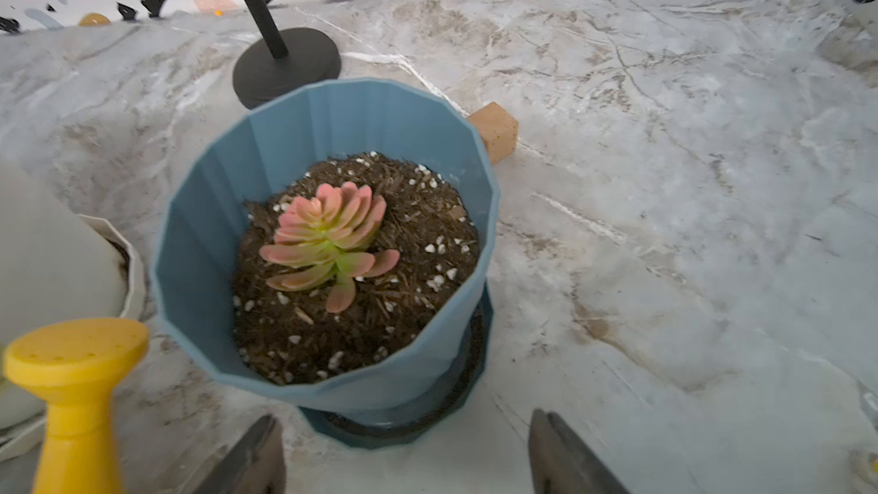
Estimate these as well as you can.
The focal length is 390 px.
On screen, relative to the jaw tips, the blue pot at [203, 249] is higher.
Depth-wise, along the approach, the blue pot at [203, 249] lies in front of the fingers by 9 cm.
